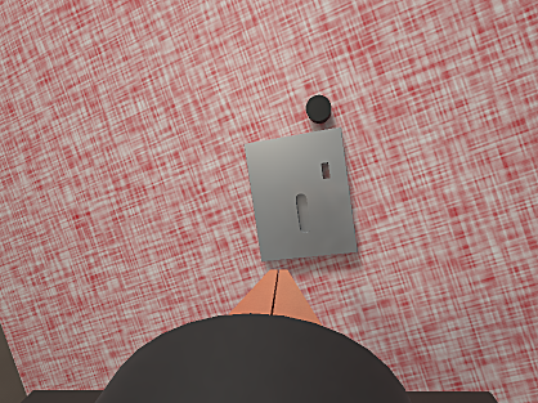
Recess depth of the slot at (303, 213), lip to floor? About 5 mm
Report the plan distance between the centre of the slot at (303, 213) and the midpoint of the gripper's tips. About 23 mm
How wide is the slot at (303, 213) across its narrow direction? About 9 mm
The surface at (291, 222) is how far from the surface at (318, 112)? About 92 mm
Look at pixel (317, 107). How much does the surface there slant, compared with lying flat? About 0 degrees
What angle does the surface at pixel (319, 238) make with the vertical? About 90 degrees
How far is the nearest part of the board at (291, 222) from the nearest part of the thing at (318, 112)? About 7 mm
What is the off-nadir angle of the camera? About 15 degrees
